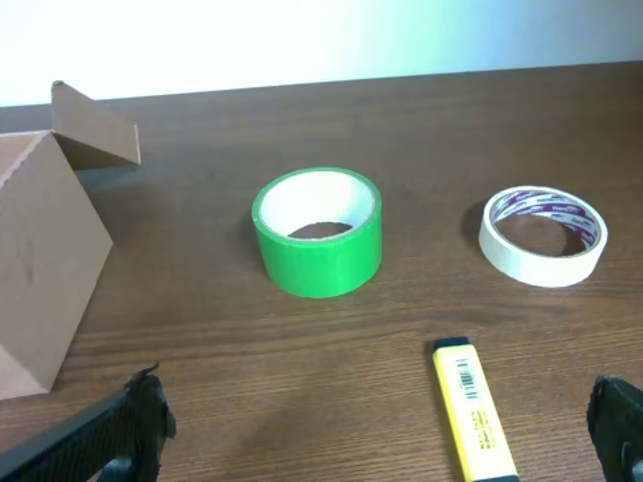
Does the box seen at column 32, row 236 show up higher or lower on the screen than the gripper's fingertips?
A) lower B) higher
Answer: B)
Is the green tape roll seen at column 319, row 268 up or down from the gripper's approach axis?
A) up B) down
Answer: B)
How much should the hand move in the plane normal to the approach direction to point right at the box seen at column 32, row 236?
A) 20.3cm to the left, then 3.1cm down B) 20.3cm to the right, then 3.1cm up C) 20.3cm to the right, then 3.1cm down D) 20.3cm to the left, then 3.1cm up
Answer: A)
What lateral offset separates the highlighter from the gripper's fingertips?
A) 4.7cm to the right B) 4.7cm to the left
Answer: A)
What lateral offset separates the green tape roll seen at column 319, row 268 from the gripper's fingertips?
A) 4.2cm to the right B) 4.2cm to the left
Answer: B)
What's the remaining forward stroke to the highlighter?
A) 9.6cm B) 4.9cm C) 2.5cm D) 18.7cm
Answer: A)
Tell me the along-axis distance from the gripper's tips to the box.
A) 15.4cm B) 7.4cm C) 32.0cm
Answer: A)
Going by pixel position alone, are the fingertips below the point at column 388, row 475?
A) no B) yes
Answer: A)
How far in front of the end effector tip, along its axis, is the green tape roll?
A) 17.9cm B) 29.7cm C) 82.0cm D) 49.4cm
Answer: A)
